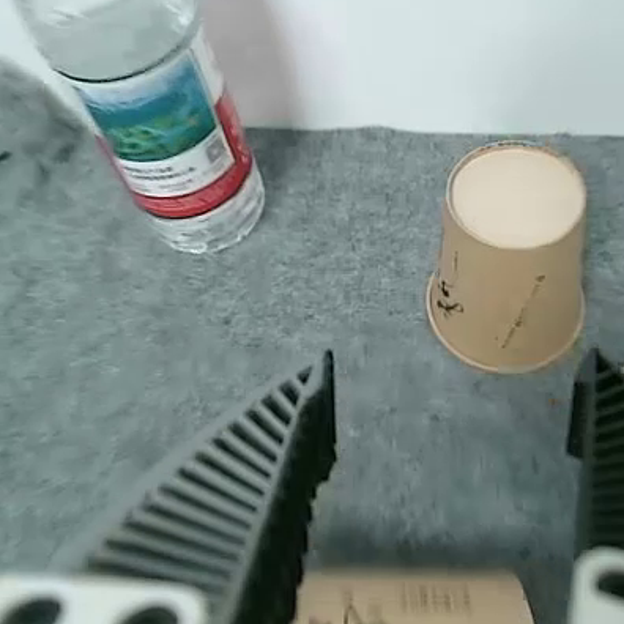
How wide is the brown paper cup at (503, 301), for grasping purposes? 5.6 cm
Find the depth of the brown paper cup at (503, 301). 28.3 cm
